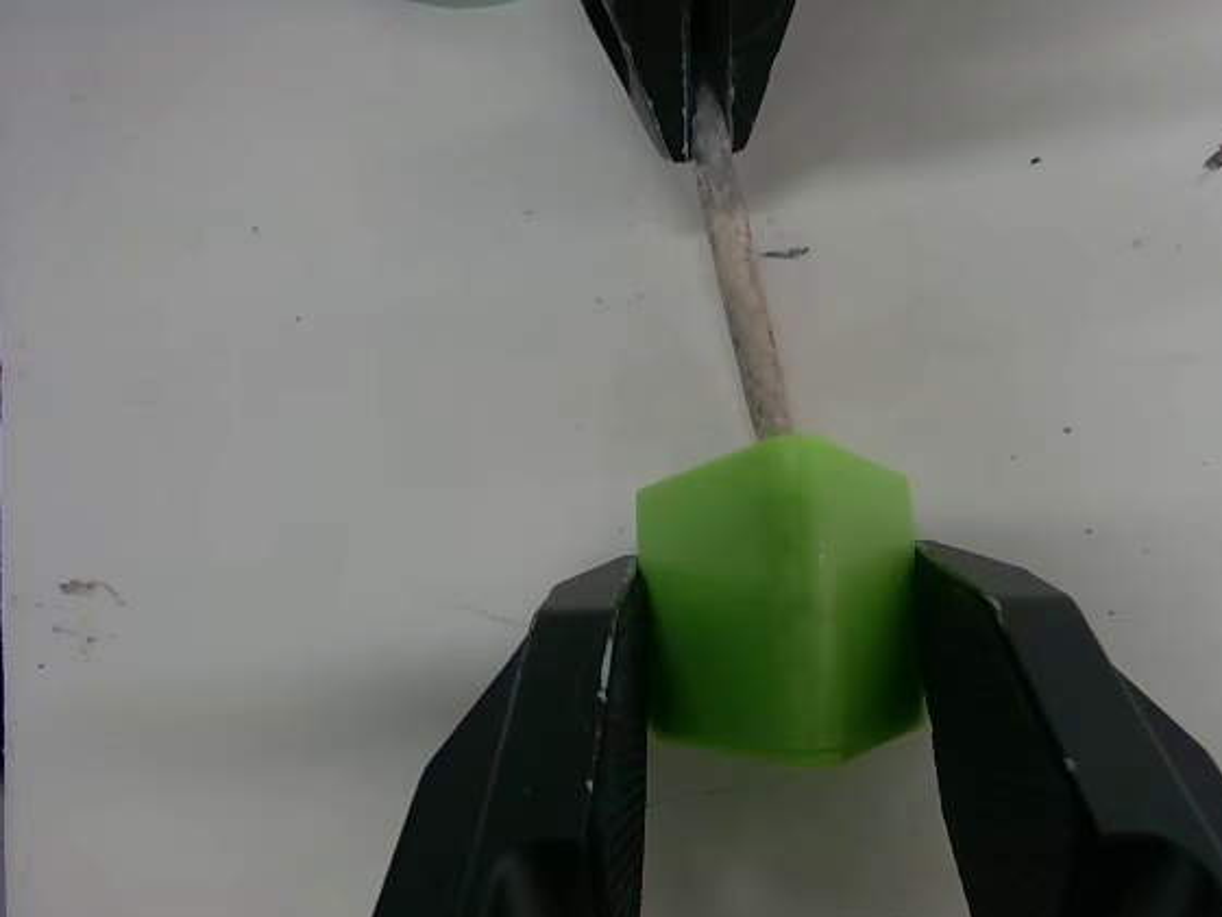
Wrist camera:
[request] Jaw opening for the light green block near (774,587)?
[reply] 2.8 cm.
